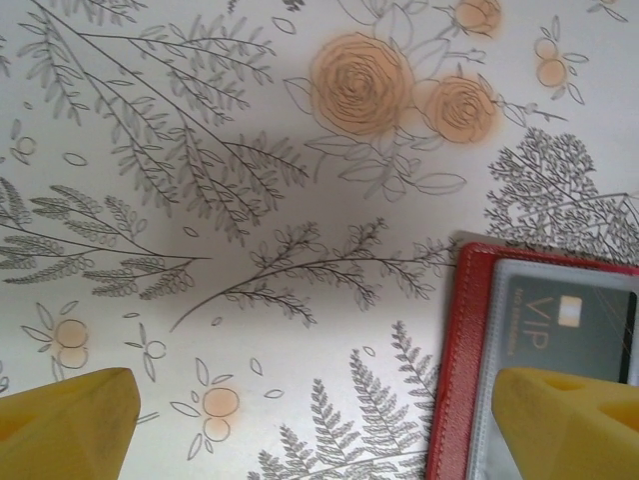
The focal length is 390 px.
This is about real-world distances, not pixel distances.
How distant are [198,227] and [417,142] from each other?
0.09 m

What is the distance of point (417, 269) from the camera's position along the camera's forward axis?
15.1 cm

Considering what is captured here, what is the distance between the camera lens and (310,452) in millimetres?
146

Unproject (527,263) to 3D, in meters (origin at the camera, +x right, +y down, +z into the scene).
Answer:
(0.077, 0.009, 0.144)

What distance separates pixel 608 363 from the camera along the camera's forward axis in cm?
14.8

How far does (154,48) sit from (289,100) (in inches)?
2.04

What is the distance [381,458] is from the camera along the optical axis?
14.9cm

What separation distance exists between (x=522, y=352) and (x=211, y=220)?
12.5cm

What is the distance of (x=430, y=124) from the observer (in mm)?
151

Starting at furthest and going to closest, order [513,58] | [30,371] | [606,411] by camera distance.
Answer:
[513,58] → [30,371] → [606,411]

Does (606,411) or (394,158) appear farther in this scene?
(394,158)

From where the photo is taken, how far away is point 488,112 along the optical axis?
0.506ft

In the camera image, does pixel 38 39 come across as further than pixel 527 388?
Yes

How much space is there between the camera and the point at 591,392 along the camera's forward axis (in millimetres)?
76

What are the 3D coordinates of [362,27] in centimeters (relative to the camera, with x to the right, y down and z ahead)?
(1.5, -8.2, 14.9)

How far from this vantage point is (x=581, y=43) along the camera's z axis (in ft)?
0.52

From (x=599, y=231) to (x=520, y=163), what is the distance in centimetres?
4.5

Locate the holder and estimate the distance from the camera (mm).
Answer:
[461,370], 145 mm
